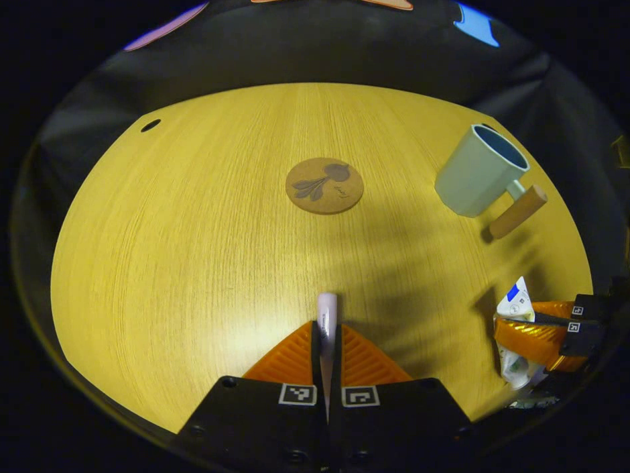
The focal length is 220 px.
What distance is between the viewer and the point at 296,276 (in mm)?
180

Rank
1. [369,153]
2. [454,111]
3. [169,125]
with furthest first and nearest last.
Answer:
[454,111], [169,125], [369,153]

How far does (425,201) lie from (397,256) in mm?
90

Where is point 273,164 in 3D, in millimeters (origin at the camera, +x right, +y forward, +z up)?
(-51, 241, 97)

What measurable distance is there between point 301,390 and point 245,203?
0.197m

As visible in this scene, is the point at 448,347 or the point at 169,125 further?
the point at 169,125

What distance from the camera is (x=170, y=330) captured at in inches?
5.98

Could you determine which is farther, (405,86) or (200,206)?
(405,86)

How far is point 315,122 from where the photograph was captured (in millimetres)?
291

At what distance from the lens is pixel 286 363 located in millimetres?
90

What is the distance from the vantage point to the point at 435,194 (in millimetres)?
228

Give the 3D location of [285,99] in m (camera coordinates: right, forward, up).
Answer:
(-0.064, 0.338, 0.304)

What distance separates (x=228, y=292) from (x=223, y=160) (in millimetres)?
188

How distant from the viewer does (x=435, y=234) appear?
202 millimetres

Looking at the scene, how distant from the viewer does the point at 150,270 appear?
0.179 m

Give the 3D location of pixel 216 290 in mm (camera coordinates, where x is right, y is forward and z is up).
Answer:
(-89, 172, -54)

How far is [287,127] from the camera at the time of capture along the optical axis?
11.11 inches

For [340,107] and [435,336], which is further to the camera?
[340,107]

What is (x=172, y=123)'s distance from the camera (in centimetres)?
31.8

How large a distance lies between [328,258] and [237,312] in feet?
0.316

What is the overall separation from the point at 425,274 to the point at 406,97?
19.34 inches

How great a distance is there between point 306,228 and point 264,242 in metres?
0.042

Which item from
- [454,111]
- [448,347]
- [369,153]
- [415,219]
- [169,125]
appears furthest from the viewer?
[454,111]
